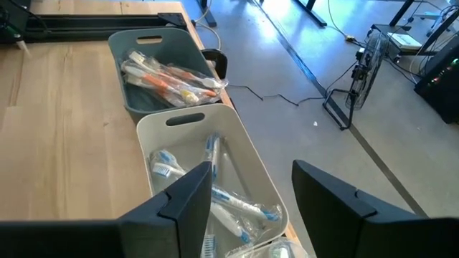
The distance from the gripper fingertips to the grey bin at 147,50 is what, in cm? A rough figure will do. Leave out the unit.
41
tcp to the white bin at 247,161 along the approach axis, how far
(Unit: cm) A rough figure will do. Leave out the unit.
19
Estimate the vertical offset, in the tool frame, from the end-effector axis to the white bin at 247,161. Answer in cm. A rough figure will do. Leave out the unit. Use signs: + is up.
-10
